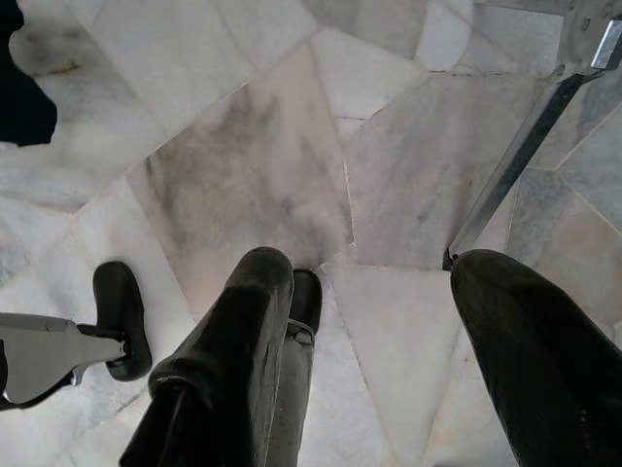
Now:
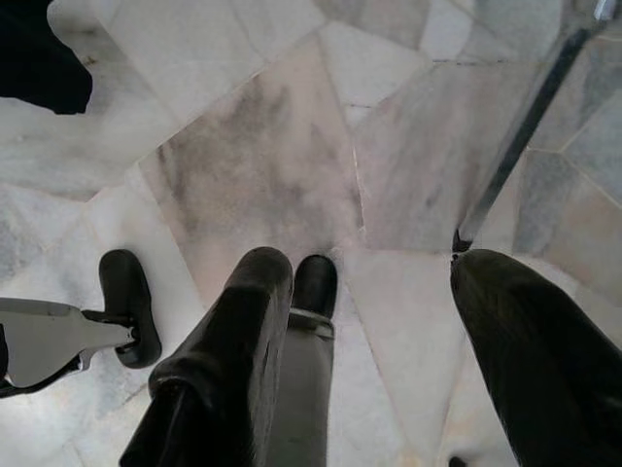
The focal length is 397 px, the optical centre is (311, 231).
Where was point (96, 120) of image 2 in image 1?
[82, 128]
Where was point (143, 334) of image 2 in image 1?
[134, 348]
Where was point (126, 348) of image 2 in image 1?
[117, 362]
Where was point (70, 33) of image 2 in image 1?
[50, 36]
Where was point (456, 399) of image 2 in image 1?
[442, 412]
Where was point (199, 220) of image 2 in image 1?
[188, 233]
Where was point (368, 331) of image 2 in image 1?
[357, 345]
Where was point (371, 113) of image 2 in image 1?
[364, 126]
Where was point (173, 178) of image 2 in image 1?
[161, 190]
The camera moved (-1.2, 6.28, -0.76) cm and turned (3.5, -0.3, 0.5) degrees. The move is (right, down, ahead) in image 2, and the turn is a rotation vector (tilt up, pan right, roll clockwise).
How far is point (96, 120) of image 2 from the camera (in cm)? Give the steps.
In image 1: (82, 128)
Lens distortion: small
With the camera's turn undone = (82, 128) rotated by (-3.5, 0.3, -0.5) degrees = (87, 156)
Parallax in y = 156 - 120 = 36 px
Pixels from centre = 156 - 231 = -75 px
Depth = (focal length * move down - pixels from centre * move ahead) / parallax = (397 * 6.28 - (-75) * (-0.76)) / 36 = (2493.16 - 57) / 36 = 2436.16 / 36 = 67.7 cm
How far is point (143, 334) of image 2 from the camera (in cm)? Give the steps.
In image 1: (134, 348)
Lens distortion: small
With the camera's turn undone = (134, 348) rotated by (-3.5, 0.3, -0.5) degrees = (134, 376)
Parallax in y = 376 - 334 = 42 px
Pixels from centre = 376 - 231 = 145 px
Depth = (focal length * move down - pixels from centre * move ahead) / parallax = (397 * 6.28 - 145 * (-0.76)) / 42 = (2493.16 - (-110.2)) / 42 = 2603.36 / 42 = 62.0 cm
